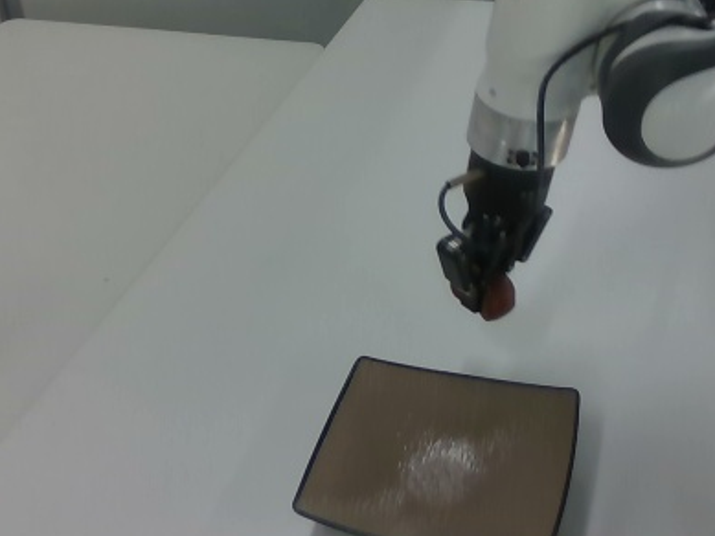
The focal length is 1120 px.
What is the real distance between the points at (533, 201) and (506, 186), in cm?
3.2
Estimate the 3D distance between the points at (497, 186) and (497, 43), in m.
0.129
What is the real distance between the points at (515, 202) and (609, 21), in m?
0.170
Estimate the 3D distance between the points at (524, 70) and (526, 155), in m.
0.075
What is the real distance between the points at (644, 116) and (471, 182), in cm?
20.0
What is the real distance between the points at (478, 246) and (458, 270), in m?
0.029
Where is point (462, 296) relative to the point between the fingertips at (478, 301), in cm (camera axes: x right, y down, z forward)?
-1.9, -0.5, -2.4
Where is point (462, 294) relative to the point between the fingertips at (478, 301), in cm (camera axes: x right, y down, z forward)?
-1.9, -0.7, -2.5
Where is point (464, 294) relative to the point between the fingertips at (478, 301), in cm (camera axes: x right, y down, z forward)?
-1.8, -0.7, -2.7
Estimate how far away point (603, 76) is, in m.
0.856
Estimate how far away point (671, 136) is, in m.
0.808
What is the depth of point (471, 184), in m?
0.977
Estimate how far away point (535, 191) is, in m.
0.961
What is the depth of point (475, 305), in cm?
106.1
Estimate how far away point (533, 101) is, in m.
0.895
